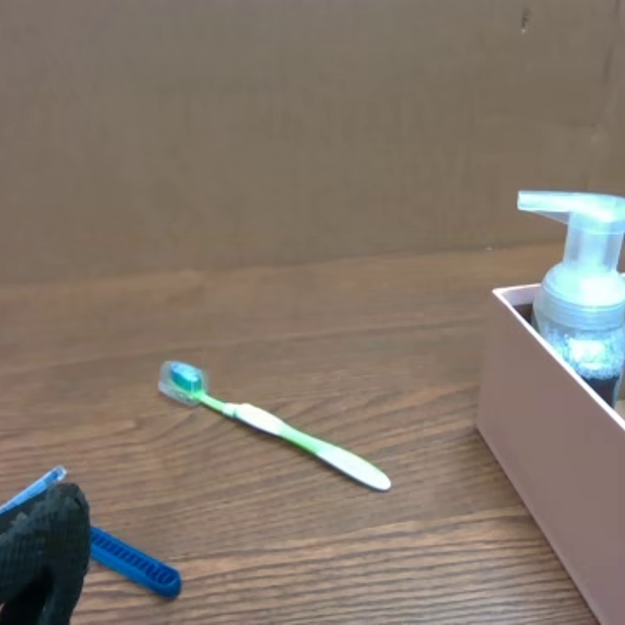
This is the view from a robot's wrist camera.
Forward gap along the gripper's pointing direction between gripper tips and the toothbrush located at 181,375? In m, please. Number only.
0.263

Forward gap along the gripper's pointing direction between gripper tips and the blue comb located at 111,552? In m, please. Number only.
0.130

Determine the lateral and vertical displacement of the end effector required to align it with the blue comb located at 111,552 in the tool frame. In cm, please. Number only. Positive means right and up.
[-13.1, -16.1]

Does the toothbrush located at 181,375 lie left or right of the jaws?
left

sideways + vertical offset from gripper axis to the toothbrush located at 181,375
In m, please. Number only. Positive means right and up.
[-0.132, -0.139]

